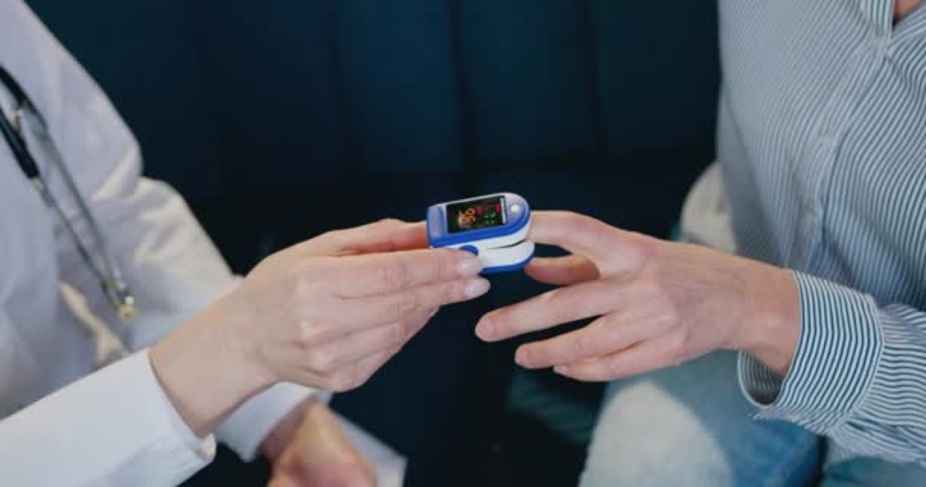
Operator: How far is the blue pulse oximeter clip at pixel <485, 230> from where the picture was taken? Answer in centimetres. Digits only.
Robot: 61.5
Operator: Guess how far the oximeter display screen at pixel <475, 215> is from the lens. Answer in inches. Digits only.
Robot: 24.7
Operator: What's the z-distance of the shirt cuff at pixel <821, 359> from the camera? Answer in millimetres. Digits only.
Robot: 654
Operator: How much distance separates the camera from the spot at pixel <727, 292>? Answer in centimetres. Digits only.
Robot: 64.6
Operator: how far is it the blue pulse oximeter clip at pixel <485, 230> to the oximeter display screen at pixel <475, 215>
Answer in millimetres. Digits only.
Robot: 15
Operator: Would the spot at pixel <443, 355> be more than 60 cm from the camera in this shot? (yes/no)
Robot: yes
